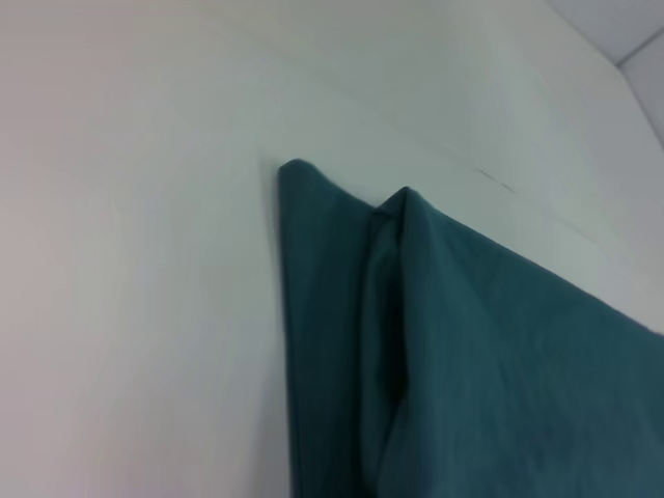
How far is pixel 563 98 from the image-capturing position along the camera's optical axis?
0.833 meters

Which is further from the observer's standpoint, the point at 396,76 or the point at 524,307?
the point at 396,76

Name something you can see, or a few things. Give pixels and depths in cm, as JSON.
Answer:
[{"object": "blue shirt", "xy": [446, 352], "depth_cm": 30.4}]

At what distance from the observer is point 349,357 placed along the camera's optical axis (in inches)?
11.59

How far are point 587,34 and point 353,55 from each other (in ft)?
2.609

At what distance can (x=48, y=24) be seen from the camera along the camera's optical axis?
0.296 m

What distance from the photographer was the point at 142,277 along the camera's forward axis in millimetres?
252

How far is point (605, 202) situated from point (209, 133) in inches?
21.36

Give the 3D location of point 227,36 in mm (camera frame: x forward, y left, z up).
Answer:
(390, 60, 133)

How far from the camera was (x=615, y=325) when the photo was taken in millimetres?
468

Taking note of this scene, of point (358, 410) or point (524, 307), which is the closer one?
point (358, 410)

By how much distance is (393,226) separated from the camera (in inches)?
13.59

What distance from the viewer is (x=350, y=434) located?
0.901ft

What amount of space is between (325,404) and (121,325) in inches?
3.66

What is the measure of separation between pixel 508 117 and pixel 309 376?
466 mm

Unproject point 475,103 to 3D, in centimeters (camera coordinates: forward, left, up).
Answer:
(61.1, -14.4, 14.5)

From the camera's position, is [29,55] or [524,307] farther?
[524,307]

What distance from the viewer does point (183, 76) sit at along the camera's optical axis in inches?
13.39
